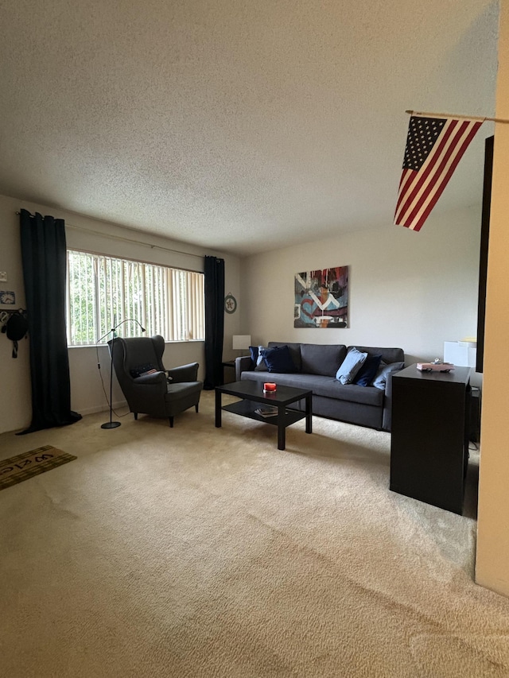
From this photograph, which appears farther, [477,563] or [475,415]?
[475,415]

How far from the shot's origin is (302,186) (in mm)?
2820

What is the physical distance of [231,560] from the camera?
1.41m

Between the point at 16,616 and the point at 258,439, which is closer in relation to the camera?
the point at 16,616

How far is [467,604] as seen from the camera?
3.87 feet

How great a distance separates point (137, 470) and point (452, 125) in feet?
9.65

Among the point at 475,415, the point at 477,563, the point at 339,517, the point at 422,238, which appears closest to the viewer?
the point at 477,563

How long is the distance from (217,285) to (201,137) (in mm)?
3216

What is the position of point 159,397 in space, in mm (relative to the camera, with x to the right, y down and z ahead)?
(-1076, 657, 3207)

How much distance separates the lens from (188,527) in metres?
1.64

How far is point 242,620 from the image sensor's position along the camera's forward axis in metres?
1.12

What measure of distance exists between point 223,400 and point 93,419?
1.74 m

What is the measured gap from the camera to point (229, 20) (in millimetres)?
1257

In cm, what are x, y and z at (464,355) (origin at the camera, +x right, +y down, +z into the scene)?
(207, 16, 280)

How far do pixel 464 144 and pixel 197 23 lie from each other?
1.32 metres

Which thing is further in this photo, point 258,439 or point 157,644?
point 258,439

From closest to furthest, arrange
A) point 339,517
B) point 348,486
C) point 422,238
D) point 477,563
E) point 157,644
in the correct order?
point 157,644, point 477,563, point 339,517, point 348,486, point 422,238

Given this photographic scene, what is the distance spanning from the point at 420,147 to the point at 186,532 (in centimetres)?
237

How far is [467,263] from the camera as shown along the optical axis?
3.41m

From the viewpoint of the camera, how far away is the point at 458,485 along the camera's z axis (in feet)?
5.71

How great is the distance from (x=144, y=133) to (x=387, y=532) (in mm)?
3003

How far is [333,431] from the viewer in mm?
3111

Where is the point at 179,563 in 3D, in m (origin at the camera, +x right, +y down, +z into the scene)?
(-0.37, 1.10, 1.40)
